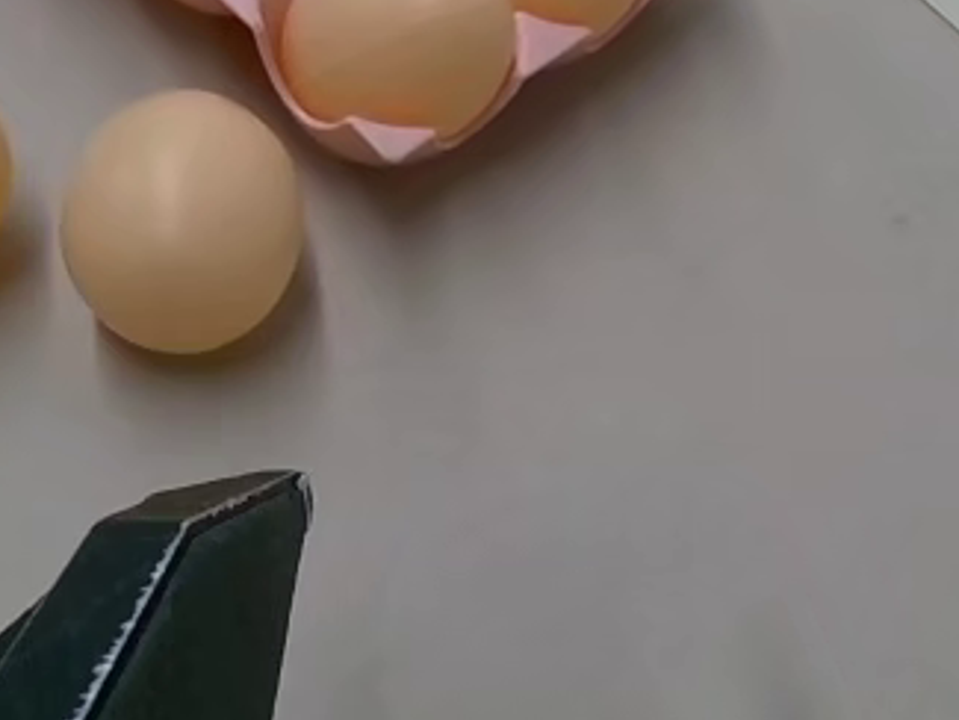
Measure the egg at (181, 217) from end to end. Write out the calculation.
True size ≈ 4.6 cm
Opposite edges: (181, 92), (181, 352)
Size in the image = 352 - 92 = 260 px
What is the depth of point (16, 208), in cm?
21.5
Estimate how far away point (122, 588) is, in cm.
6.9
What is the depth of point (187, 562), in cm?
7.3
